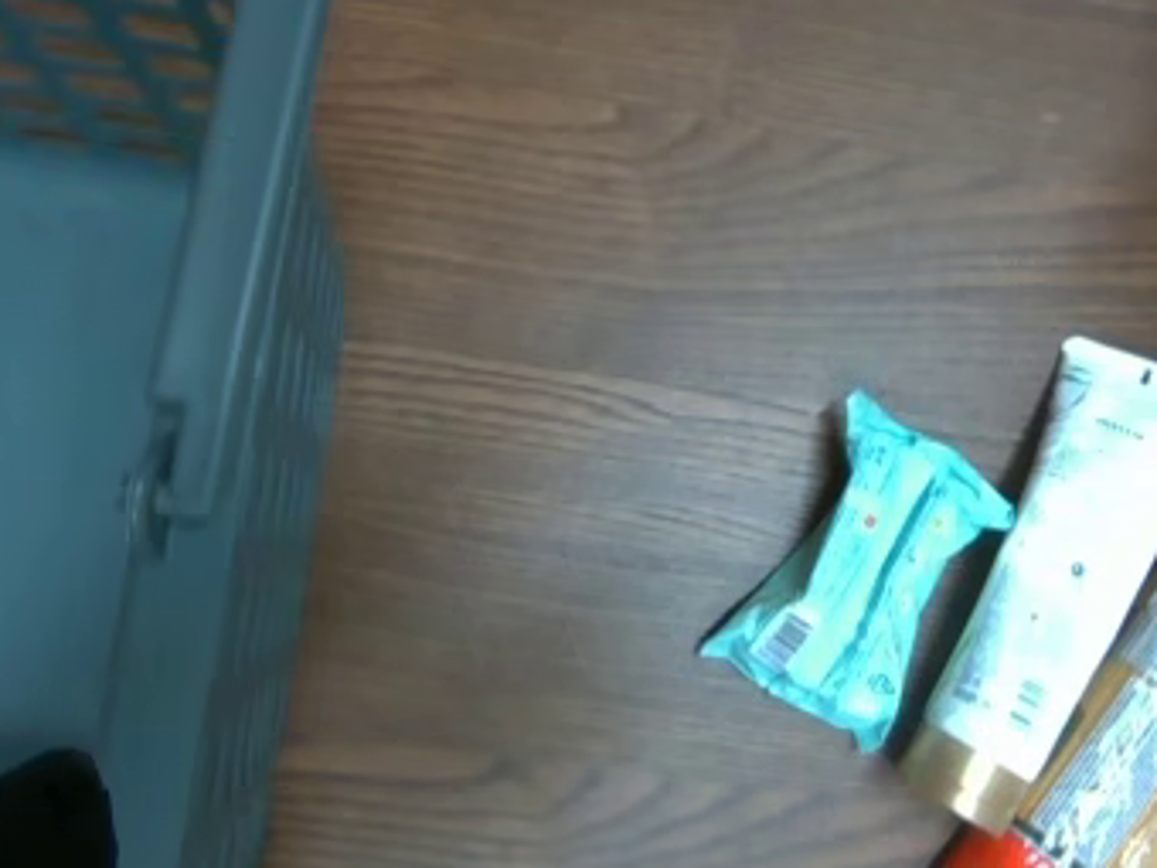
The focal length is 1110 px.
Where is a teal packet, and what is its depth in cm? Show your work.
Pixel: (818, 638)
Opposite edges: (788, 702), (941, 444)
Apparent size = sqrt((941 - 788)^2 + (702 - 444)^2) = 300 px
True size: about 12.2 cm
Distance from the camera = focal length * true size / apparent size = 1110 * 12.2 / 300 = 45.1 cm
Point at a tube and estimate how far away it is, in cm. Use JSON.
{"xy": [1141, 416], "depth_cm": 46.3}
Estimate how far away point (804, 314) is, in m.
0.49
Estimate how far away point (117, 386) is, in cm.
45.1
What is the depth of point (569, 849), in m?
0.45
